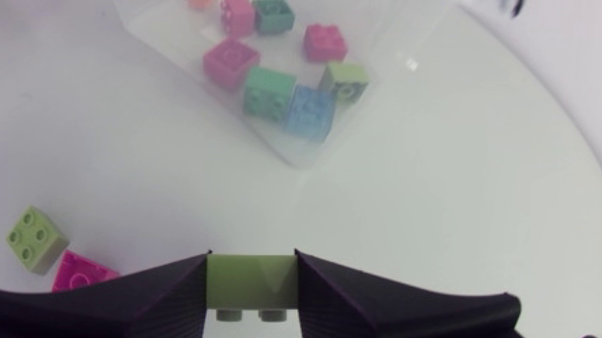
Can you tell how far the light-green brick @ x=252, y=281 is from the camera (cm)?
approx. 9.2 cm
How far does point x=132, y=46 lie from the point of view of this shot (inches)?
approx. 9.2 in
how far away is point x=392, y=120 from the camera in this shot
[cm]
approx. 26.0 cm
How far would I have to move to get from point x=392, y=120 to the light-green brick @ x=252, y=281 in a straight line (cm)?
approx. 20.8 cm
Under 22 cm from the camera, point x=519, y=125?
no
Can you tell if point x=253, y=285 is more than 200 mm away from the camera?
no
